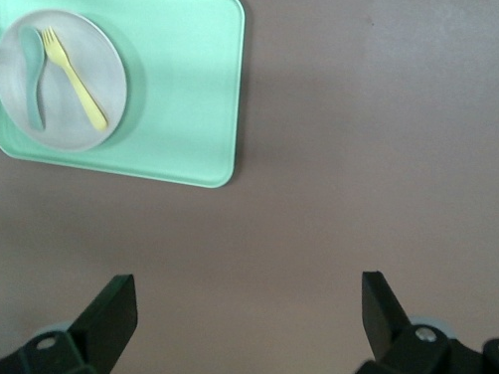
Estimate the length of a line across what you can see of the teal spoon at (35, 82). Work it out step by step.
True size ~ 14.7 cm
Edges: (29, 26), (40, 129)
Size in the image = sqrt((40 - 29)**2 + (129 - 26)**2) = 104 px
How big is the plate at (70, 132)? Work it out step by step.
True size ~ 20.2 cm
Edges: (28, 14), (94, 147)
Size in the image = sqrt((94 - 28)**2 + (147 - 14)**2) = 148 px
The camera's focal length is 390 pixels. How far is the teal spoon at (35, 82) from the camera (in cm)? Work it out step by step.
Distance from the camera = focal length * true size / size in the image = 390 * 14.7 / 104 = 55.1 cm
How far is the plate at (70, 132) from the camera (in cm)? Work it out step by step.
Distance from the camera = focal length * true size / size in the image = 390 * 20.2 / 148 = 53.2 cm
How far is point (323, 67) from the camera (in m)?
0.494
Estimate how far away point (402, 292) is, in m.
0.543
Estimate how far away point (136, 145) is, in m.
0.561
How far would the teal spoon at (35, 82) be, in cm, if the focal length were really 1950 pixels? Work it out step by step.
Distance from the camera = focal length * true size / size in the image = 1950 * 14.7 / 104 = 275.6 cm
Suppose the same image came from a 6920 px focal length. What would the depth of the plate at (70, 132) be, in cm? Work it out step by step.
Distance from the camera = focal length * true size / size in the image = 6920 * 20.2 / 148 = 944.5 cm
